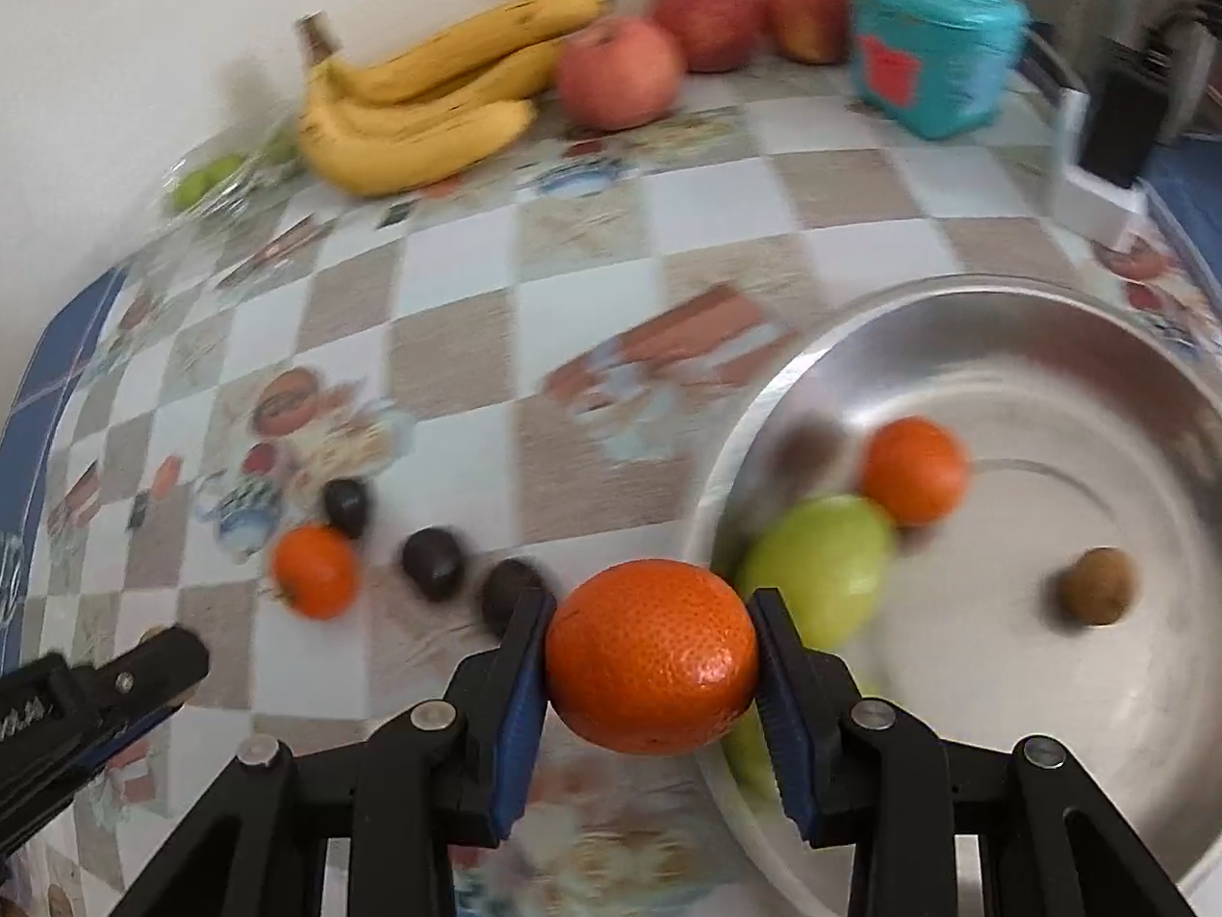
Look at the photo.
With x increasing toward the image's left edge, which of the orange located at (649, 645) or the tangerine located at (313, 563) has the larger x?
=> the tangerine
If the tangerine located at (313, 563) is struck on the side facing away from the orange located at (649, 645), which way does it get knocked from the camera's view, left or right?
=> right
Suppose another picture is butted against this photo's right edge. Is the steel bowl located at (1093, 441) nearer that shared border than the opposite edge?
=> yes
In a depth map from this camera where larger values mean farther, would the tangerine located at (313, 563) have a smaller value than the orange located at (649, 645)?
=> no
